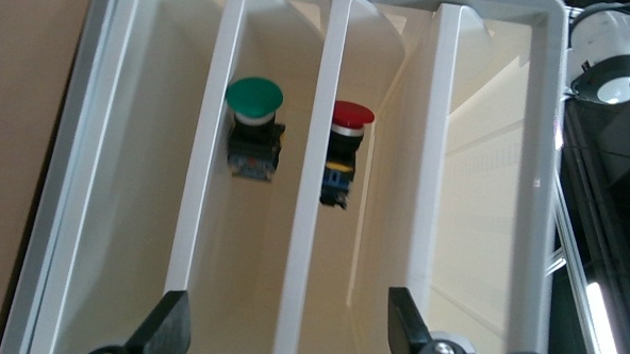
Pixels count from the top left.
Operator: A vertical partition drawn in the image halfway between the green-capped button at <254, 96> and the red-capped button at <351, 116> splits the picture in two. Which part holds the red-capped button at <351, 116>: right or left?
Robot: right
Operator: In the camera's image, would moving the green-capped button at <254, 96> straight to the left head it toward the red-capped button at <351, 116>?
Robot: no
